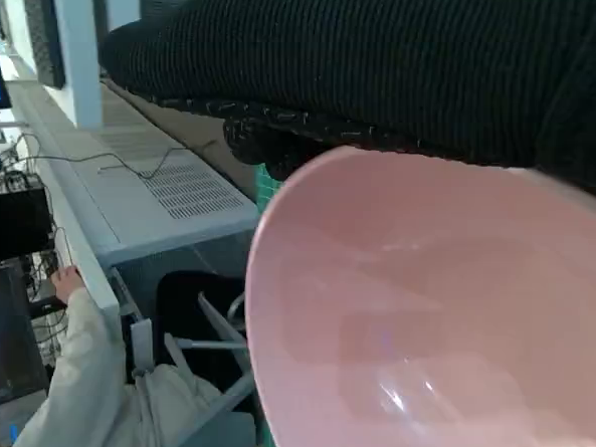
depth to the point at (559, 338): 13.1 cm.
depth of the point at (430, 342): 16.8 cm.
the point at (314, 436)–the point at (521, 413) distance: 7.8 cm.
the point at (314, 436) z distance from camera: 16.4 cm.
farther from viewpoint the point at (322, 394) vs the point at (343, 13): The point at (322, 394).
